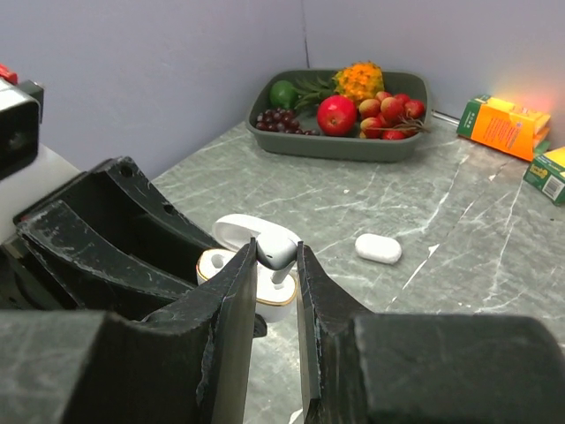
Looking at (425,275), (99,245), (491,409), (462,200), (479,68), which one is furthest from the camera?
(479,68)

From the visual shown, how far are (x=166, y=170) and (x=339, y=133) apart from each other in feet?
1.246

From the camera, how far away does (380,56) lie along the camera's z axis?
775mm

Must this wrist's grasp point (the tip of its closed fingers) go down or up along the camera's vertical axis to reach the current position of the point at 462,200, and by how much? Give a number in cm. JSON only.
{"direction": "up", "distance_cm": 3.5}

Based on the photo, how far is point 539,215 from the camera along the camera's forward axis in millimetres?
537

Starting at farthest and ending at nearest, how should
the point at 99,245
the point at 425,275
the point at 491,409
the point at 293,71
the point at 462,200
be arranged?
the point at 293,71, the point at 462,200, the point at 425,275, the point at 99,245, the point at 491,409

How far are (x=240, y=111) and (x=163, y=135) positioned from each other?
20.4 cm

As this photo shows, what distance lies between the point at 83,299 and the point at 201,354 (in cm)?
13.5

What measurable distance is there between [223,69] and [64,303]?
2.212 ft

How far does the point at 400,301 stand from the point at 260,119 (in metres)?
0.449

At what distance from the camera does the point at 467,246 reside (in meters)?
0.516

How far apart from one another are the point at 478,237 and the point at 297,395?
0.349m

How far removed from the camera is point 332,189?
62.6 centimetres

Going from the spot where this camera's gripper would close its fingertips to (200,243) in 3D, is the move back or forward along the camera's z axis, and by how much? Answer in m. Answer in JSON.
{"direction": "forward", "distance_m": 0.051}

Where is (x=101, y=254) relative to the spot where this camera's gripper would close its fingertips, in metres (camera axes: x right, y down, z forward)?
(-0.085, 0.003, 0.018)

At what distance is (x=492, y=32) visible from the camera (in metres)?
0.598

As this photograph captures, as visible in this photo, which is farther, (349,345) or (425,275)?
(425,275)

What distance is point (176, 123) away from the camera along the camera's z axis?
0.724 meters

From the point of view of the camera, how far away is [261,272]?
18.0 cm

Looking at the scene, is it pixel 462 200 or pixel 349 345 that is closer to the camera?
pixel 349 345

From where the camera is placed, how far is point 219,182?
67.7 centimetres

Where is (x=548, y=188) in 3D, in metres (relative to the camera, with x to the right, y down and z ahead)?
(0.413, -0.034, 0.546)

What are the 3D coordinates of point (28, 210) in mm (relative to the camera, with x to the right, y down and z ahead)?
(-129, 0, 171)

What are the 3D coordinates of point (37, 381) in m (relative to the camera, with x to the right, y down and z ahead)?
(-0.022, 0.015, 0.030)

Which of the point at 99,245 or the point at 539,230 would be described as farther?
the point at 539,230

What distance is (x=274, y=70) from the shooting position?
2.810ft

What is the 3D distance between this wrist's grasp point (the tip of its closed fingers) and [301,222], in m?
0.437
